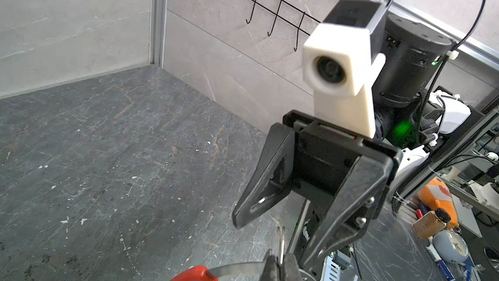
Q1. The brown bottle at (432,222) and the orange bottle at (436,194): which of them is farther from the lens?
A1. orange bottle

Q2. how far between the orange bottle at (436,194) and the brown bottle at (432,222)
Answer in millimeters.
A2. 155

